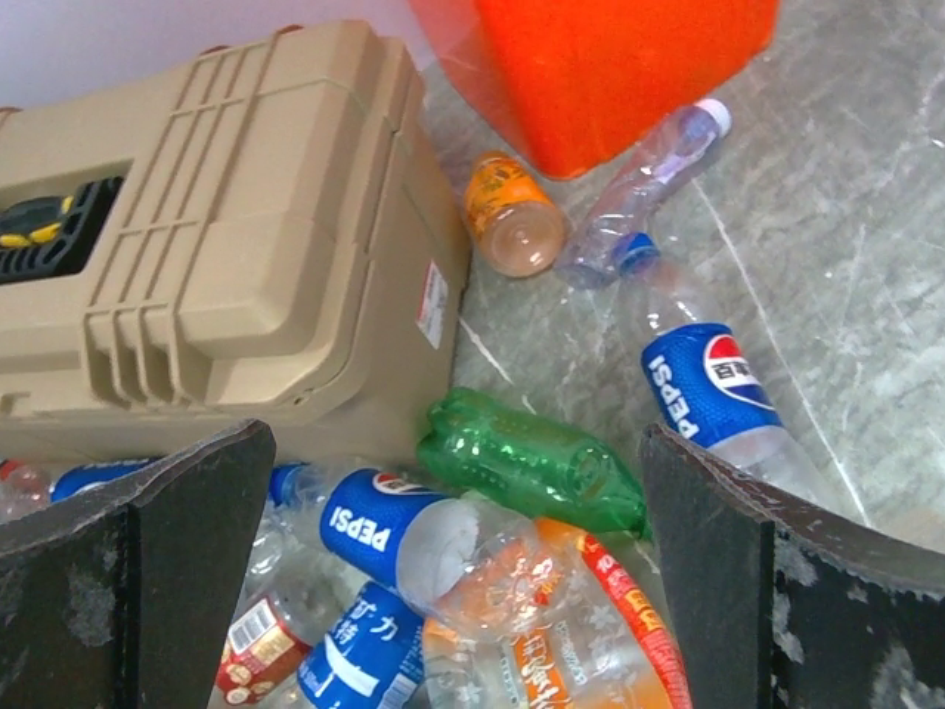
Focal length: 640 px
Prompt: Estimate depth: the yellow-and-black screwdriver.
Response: around 359 millimeters

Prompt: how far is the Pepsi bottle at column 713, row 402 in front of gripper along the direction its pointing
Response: around 123 millimeters

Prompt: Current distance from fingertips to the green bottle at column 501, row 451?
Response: around 229 millimeters

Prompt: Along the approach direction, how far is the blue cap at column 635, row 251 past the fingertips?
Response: around 251 millimeters

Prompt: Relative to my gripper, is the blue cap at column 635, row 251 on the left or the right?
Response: right

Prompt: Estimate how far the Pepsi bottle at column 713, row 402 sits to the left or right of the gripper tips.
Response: right 134 millimeters

